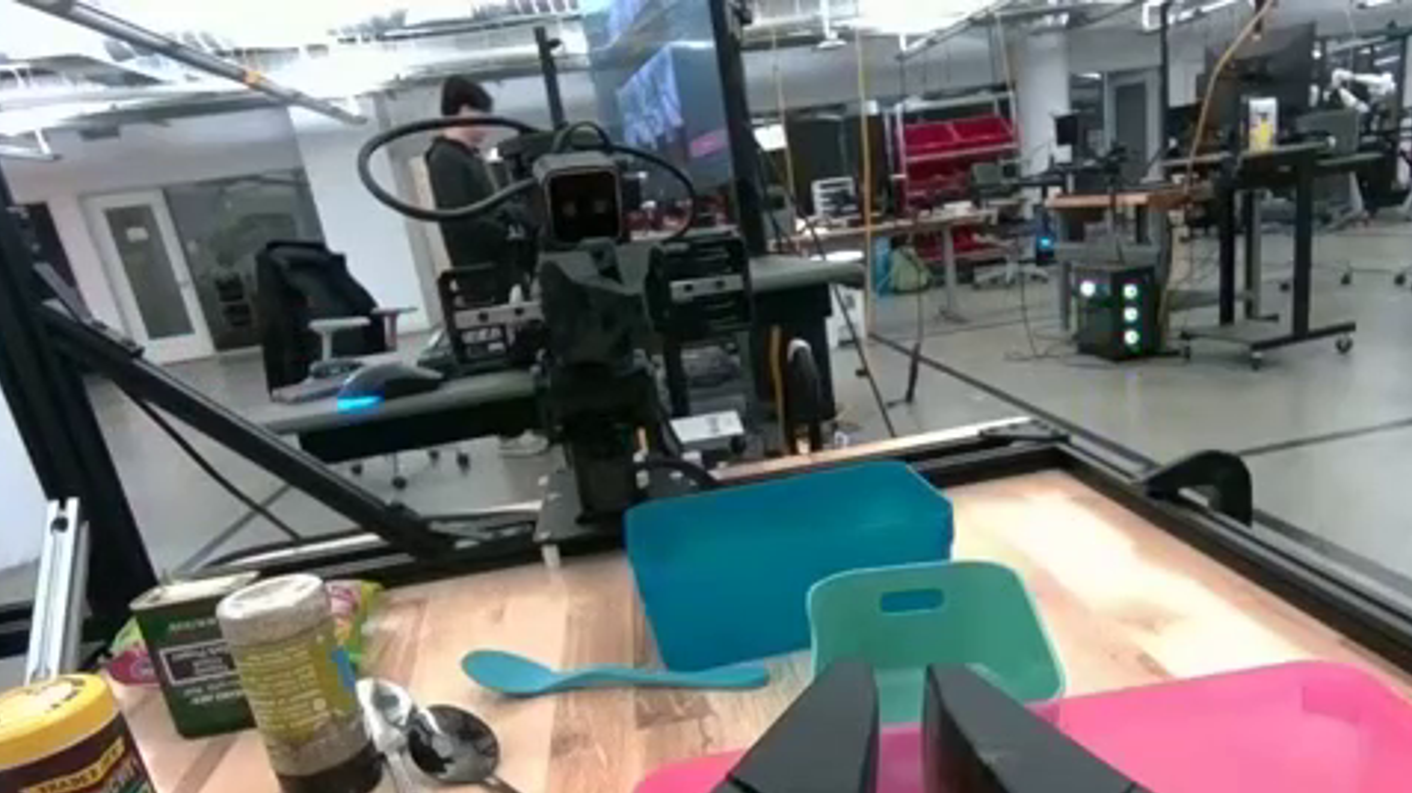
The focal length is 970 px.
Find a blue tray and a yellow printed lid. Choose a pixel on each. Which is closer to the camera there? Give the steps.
Blue tray: at (723, 578), depth ~ 52.6 cm
Yellow printed lid: at (37, 720), depth ~ 33.2 cm
Comparison: 33.2 < 52.6
Closer: yellow printed lid
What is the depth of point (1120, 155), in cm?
439.2
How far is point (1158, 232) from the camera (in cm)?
442.4
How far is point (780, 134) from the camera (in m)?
4.062
